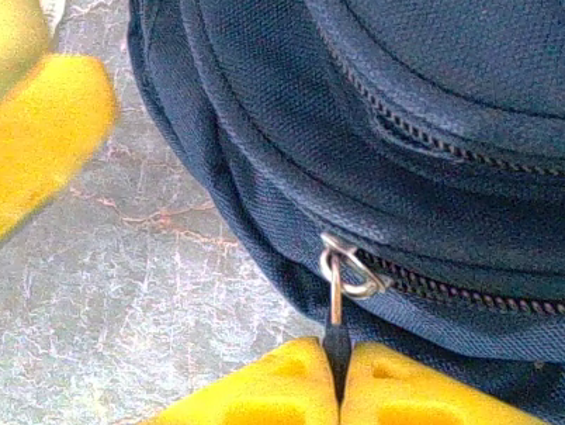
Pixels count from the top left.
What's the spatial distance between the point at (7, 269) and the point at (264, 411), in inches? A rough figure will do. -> 11 inches.
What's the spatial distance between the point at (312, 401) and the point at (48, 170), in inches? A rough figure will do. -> 4 inches.
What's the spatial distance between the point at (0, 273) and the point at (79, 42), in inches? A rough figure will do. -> 5 inches.
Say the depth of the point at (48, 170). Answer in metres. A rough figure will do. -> 0.13 metres.
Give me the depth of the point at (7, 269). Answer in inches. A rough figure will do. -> 13 inches.
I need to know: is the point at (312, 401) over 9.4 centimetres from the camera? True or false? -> False.
